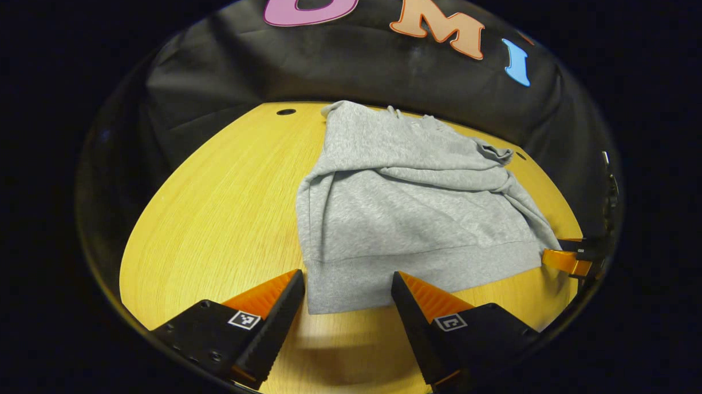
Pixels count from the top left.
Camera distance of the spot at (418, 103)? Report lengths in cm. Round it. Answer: 47 centimeters
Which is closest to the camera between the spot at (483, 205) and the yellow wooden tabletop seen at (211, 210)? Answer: The yellow wooden tabletop seen at (211, 210)
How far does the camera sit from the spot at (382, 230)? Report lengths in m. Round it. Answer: 0.17 meters
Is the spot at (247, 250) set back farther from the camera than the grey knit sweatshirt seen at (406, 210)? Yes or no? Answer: No
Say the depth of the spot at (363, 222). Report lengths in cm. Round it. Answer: 18 centimeters
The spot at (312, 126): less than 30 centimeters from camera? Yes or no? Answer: No
